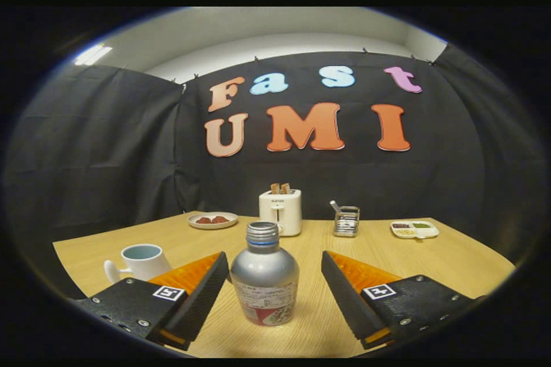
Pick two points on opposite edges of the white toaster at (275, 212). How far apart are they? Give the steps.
Physical size ≈ 12.5 cm
Edges: (259, 212), (301, 212)
Size in the image = 301 - 259 = 42 px
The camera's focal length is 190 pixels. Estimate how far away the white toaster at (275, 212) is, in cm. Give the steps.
Distance = focal length * physical size / size in the image = 190 * 12.5 / 42 = 56.5 cm
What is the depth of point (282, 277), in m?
0.149
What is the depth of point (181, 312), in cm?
6.0
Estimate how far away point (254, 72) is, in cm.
82.5
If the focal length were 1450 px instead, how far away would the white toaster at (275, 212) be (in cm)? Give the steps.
Distance = focal length * physical size / size in the image = 1450 * 12.5 / 42 = 431.5 cm
